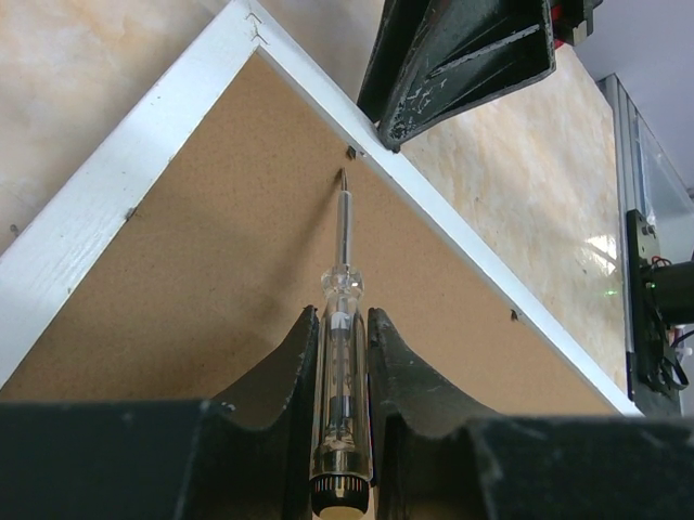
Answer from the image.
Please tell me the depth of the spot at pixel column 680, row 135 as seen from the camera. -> Approximately 27.3 inches.
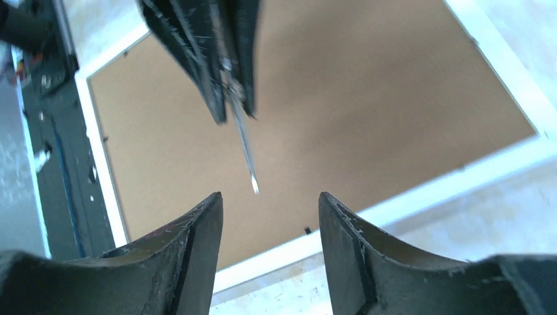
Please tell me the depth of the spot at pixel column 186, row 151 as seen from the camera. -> Approximately 12.8 inches.
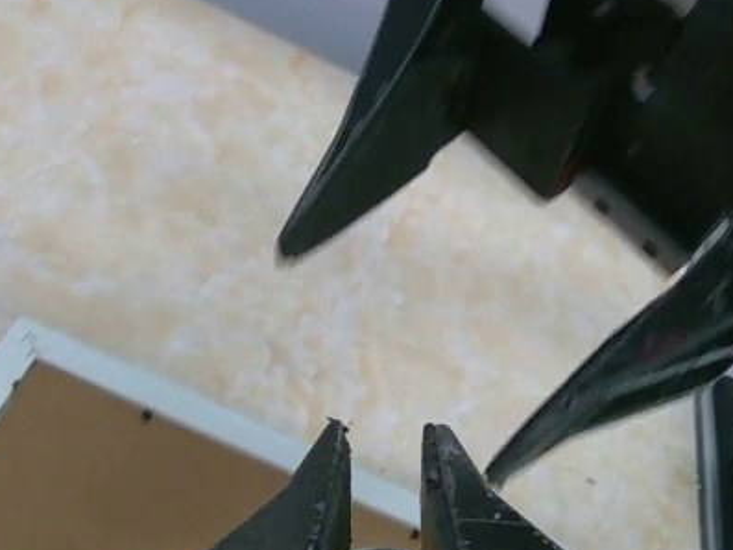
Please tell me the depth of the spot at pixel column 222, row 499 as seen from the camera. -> Approximately 15.1 inches.
